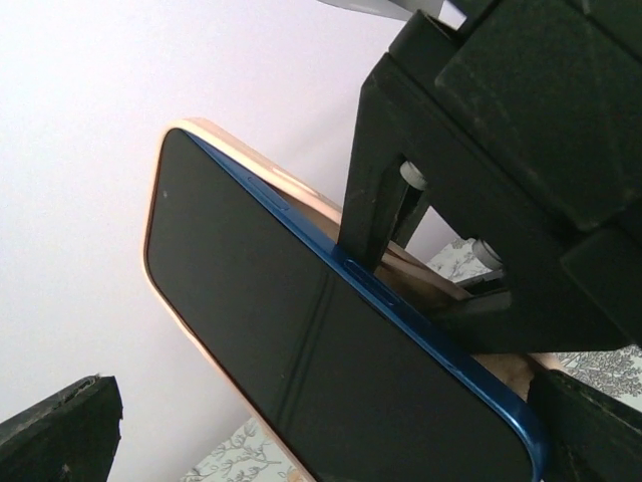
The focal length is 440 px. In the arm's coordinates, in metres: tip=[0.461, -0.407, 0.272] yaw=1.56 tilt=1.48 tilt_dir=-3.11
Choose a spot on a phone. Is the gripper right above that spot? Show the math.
Phone: at (380, 406)
Spot straight below the gripper: (374, 467)
Error right in the picture ≈ 0.008 m
Error up in the picture ≈ 0.006 m
Picture right, in the arm's axes = (cos(yaw), sin(yaw)) = (cos(1.56), sin(1.56)) = (0.011, 1.000)
Picture up, in the arm's axes = (-sin(yaw), cos(yaw)) = (-1.000, 0.011)
Move = error right × picture right + error up × picture up = 0.008 × (0.011, 1.000) + 0.006 × (-1.000, 0.011) = (-0.006, 0.008) m
Target = tip + move = (0.461, -0.407) + (-0.006, 0.008) = (0.455, -0.399) m
Distance to move = √((-0.006)² + 0.008²) = 0.010 m
Lined up (within 0.02 m)? 0.010 < 0.02, so yes
